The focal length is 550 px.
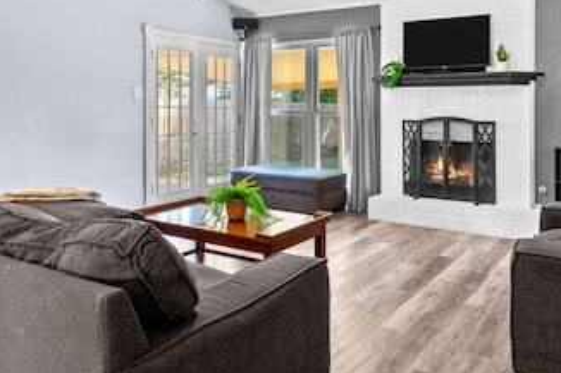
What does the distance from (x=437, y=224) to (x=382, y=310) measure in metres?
2.47

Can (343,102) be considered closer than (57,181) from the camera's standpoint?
No

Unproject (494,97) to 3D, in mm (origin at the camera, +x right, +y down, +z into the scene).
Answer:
(2118, -887, 5295)

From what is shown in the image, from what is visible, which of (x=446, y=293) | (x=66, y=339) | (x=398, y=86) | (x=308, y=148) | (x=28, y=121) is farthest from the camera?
(x=308, y=148)

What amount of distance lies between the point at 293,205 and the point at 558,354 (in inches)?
153

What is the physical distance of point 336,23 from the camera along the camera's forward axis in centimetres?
653

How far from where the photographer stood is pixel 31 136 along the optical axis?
491 cm

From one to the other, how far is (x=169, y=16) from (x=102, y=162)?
1.83 metres

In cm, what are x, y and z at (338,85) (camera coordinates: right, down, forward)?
(72, -126, 666)

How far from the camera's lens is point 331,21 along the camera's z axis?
6.57m

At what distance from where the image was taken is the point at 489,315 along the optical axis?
10.3ft

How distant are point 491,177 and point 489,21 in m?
1.55

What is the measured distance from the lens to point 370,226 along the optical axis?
5597 millimetres

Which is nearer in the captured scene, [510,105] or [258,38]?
[510,105]

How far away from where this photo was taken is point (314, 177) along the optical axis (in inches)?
230

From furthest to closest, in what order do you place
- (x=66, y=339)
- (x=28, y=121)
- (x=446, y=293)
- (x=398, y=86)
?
(x=398, y=86) > (x=28, y=121) > (x=446, y=293) > (x=66, y=339)

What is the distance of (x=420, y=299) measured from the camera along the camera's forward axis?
3402mm

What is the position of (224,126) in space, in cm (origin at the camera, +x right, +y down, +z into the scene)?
(-72, -80, 714)

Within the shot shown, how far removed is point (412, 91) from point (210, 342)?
4.79 m

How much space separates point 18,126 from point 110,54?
1.21 m

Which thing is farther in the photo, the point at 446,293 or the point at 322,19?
the point at 322,19

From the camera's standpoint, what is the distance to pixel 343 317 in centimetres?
315

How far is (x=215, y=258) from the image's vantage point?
13.6 ft
